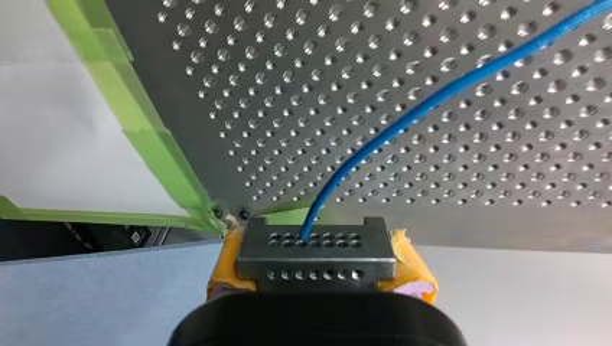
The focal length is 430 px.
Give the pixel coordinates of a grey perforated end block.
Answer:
[318, 248]

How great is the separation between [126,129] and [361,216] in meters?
0.217

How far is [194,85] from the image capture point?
31.3 centimetres

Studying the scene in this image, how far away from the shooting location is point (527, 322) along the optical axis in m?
0.504

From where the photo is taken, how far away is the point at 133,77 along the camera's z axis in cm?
31.9

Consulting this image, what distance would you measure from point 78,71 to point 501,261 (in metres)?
0.400

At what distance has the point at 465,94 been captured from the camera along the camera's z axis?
273mm

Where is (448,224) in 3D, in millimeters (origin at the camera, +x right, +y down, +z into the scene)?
(121, 34, 376)

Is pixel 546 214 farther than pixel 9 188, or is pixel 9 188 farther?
pixel 9 188

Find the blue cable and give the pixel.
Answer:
[407,118]

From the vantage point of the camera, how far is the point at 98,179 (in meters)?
0.442

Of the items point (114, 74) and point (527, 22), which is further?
point (114, 74)

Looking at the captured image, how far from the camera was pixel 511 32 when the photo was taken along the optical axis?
23.6 cm

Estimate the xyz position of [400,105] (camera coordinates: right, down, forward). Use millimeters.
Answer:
(62, -53, 293)

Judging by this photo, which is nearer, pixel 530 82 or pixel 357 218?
pixel 530 82

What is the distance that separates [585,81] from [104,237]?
0.953 metres

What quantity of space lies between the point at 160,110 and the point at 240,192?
105 mm

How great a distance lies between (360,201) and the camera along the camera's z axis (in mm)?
377

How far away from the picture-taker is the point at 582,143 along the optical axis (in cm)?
28.3
